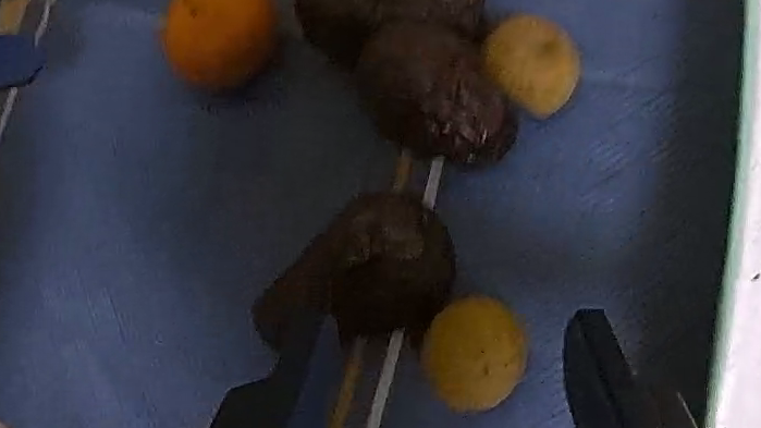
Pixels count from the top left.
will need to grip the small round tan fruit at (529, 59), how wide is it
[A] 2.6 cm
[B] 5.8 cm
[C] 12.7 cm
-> [A] 2.6 cm
